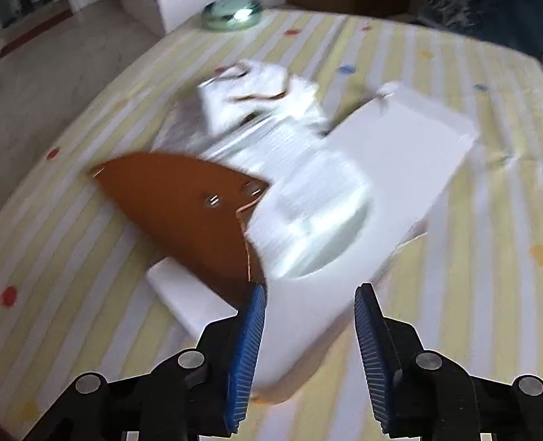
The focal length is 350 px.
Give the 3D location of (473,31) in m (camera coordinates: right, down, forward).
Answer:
(0.306, -0.294, 0.412)

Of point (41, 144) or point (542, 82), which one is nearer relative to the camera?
point (542, 82)

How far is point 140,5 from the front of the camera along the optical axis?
1340 mm

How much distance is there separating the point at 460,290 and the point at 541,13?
44.0 centimetres

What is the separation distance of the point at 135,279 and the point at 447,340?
0.499ft

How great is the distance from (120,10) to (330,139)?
2295 mm

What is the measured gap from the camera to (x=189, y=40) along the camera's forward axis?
33.4cm

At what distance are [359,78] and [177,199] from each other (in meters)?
0.19

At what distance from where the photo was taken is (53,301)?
162mm

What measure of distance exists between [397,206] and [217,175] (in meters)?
0.10

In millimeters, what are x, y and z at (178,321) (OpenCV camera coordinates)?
(-43, 46, 152)

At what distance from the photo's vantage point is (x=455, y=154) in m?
0.19

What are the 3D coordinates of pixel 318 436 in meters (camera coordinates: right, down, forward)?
(0.016, 0.085, 0.117)

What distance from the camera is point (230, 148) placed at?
0.18 m

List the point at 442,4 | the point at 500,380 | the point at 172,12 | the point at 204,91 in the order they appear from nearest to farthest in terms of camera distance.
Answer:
the point at 500,380 < the point at 204,91 < the point at 442,4 < the point at 172,12

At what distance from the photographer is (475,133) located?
208mm

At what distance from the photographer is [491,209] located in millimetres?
170

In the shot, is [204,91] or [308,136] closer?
[308,136]

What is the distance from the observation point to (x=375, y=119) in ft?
0.70

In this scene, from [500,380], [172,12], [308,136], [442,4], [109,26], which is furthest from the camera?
[109,26]

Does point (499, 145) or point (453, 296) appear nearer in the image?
point (453, 296)

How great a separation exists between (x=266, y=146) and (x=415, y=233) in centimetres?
9.0

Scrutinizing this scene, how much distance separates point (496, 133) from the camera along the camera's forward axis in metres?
0.21
